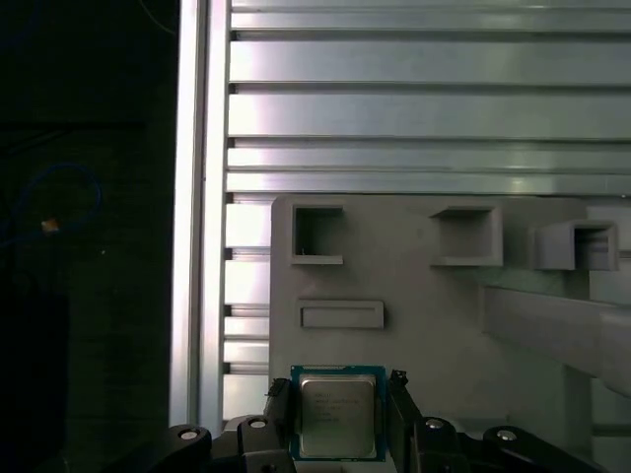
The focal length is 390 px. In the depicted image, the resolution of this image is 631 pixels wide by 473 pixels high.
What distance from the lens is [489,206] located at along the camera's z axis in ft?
0.75

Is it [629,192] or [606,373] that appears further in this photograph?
[629,192]

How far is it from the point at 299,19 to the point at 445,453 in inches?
11.46

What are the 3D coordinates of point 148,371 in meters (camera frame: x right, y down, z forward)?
(-0.482, 0.376, 1.128)

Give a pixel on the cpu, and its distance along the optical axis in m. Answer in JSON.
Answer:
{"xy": [339, 415], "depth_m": 0.149}

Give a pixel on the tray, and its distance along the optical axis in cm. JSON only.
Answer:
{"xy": [415, 324], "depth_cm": 26.5}

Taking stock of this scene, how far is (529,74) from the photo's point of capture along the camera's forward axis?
27.8 cm

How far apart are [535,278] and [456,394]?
96 mm

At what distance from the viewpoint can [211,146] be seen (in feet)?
0.92

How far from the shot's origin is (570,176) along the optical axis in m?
0.28

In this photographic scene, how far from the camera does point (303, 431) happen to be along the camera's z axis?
149mm

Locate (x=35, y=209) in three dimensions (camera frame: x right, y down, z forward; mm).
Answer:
(-840, -98, 1162)

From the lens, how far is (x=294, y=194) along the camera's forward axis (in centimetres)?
27.9

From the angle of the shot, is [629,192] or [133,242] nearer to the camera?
[629,192]

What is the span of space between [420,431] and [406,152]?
8.30 inches

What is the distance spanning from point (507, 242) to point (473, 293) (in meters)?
0.04

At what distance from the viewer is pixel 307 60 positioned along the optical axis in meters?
0.28

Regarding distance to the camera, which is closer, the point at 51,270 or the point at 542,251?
the point at 542,251

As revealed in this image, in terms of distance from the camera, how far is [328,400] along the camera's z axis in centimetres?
14.9
